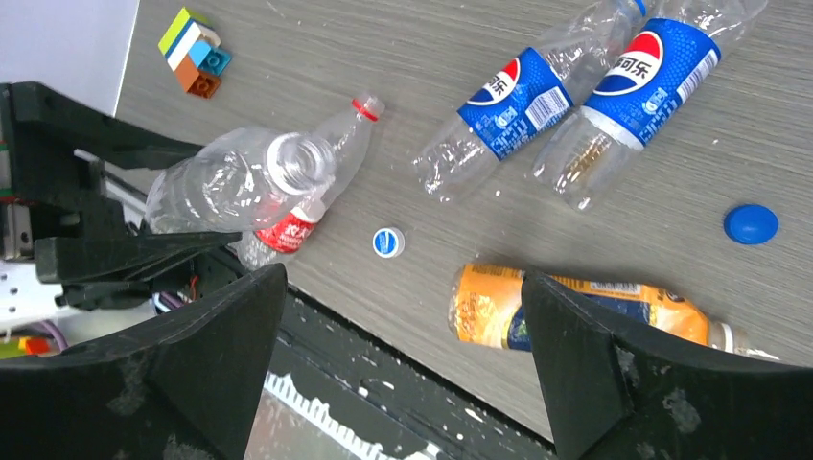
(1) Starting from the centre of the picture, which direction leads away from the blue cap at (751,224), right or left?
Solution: left
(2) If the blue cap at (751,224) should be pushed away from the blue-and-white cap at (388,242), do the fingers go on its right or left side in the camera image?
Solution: left
